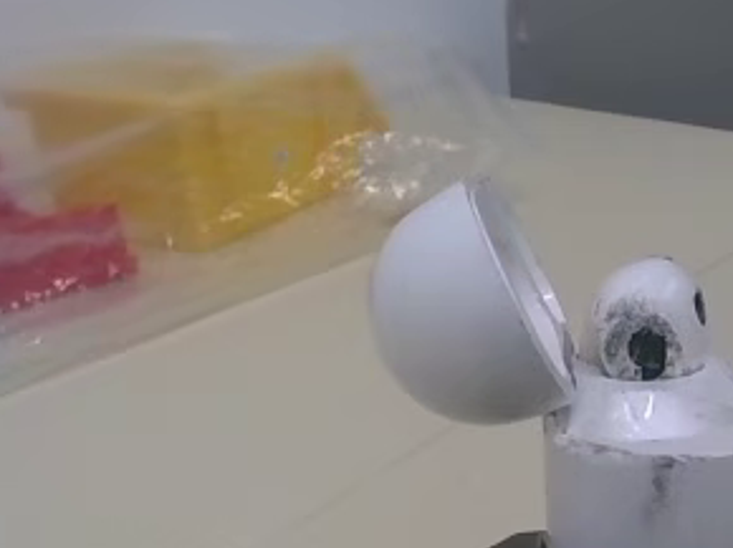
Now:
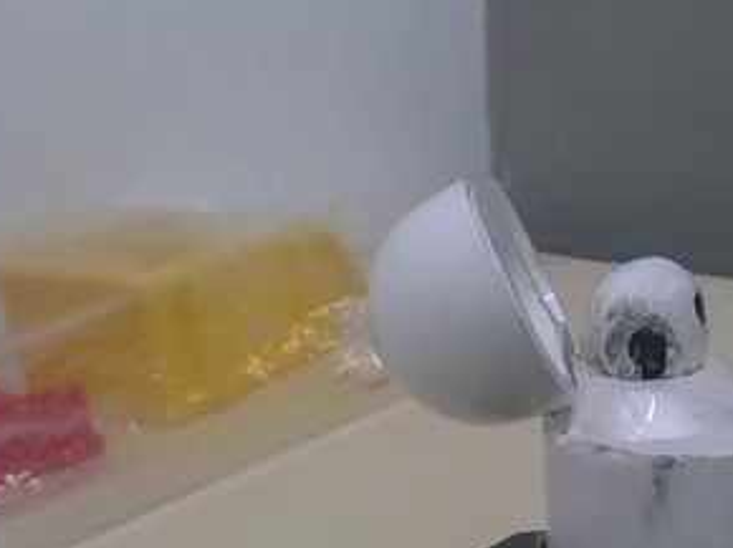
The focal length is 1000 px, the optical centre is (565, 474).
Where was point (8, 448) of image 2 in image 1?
[55, 254]
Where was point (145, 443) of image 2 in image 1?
[180, 260]
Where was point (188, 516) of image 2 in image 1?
[226, 325]
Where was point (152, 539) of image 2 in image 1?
[194, 344]
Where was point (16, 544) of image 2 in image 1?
[67, 344]
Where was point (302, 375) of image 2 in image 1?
[326, 203]
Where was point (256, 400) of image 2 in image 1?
[284, 225]
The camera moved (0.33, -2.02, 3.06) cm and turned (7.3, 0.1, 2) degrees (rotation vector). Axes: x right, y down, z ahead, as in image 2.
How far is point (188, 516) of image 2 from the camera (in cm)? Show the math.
In image 1: (226, 325)
Lens distortion: small
With the camera's turn undone = (226, 325) rotated by (-7.3, -0.1, -2) degrees = (225, 465)
Shift in y = 465 - 516 = -51 px
Pixels from centre = 465 - 474 = -9 px
Depth = (focal length * move down - pixels from centre * move ahead) / shift = (1000 * (-2.02) - (-9) * 3.06) / (-51) = (-2020 - (-27.54)) / (-51) = -1992.46 / (-51) = 39.1 cm
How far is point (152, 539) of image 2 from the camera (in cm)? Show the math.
In image 1: (194, 344)
Lens distortion: small
With the camera's turn undone = (194, 344) rotated by (-7.3, -0.1, -2) degrees = (193, 485)
Shift in y = 485 - 539 = -54 px
Pixels from centre = 485 - 474 = 11 px
Depth = (focal length * move down - pixels from centre * move ahead) / shift = (1000 * (-2.02) - 11 * 3.06) / (-54) = (-2020 - 33.66) / (-54) = -2053.66 / (-54) = 38.0 cm
